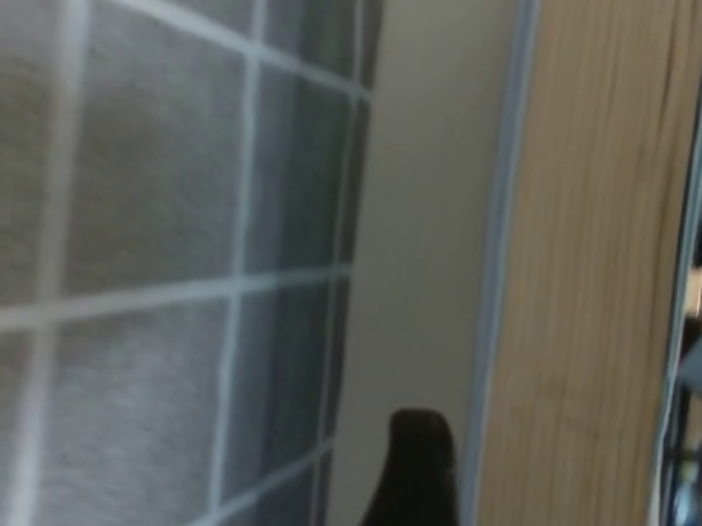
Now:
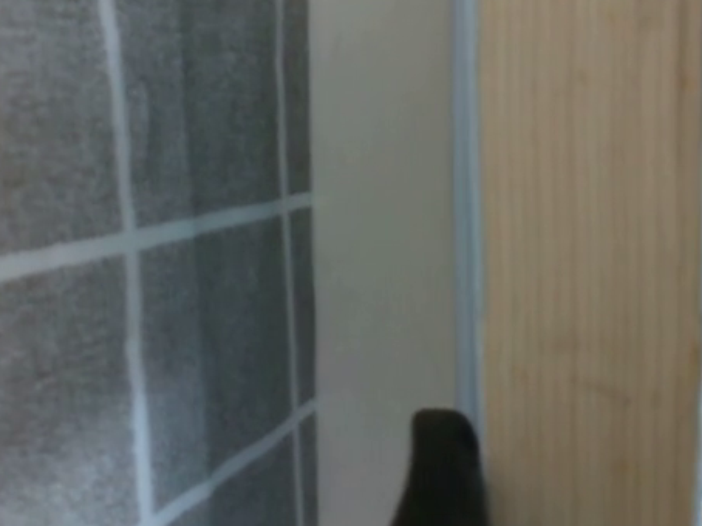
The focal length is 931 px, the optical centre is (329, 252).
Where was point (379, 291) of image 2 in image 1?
[394, 356]
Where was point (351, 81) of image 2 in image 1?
[390, 182]
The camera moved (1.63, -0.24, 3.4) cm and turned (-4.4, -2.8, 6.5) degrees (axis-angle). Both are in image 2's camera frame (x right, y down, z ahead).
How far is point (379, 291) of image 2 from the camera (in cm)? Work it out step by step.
In image 1: (394, 356)
Lens distortion: small
Without the rotation = (394, 356) rotated by (4.4, 2.8, -6.5) degrees = (447, 274)
Parallax in x = 447 - 379 = 68 px
Pixels from centre = 447 - 329 = 118 px
Depth = (focal length * move right - pixels from centre * move ahead) / parallax = (931 * 1.63 - 118 * 3.4) / 68 = (1517.53 - 401.2) / 68 = 1116.33 / 68 = 16.4 cm
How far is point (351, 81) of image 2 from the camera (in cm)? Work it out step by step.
In image 1: (390, 182)
Lens distortion: small
Without the rotation = (390, 182) rotated by (4.4, 2.8, -6.5) degrees = (424, 100)
Parallax in x = 424 - 351 = 73 px
Pixels from centre = 424 - 329 = 95 px
Depth = (focal length * move right - pixels from centre * move ahead) / parallax = (931 * 1.63 - 95 * 3.4) / 73 = (1517.53 - 323) / 73 = 1194.53 / 73 = 16.4 cm
